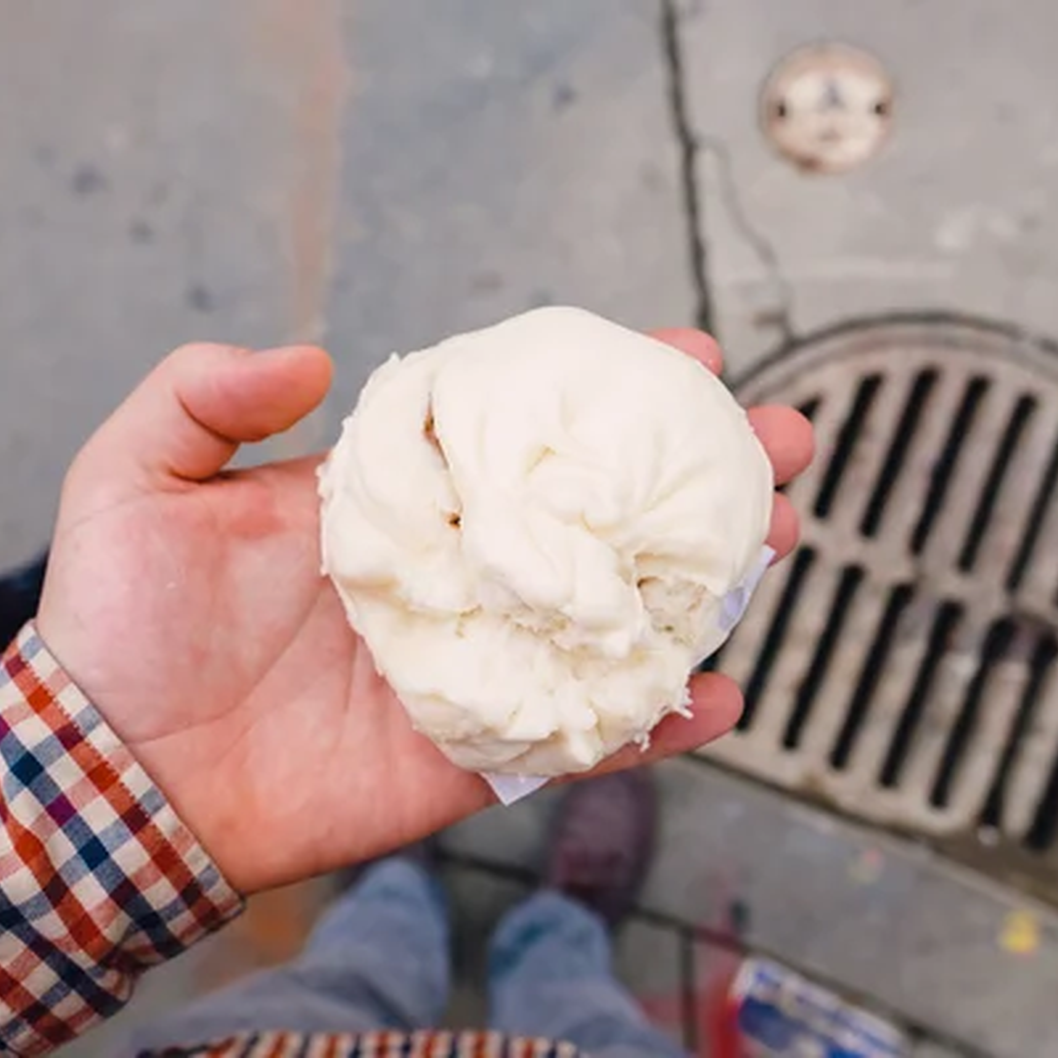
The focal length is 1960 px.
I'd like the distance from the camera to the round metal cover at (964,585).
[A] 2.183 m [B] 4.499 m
A
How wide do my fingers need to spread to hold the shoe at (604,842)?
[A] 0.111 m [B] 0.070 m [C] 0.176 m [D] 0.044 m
A
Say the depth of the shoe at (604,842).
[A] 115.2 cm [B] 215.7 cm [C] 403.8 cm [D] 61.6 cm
B
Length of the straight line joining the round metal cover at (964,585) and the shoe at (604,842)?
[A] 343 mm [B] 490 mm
B
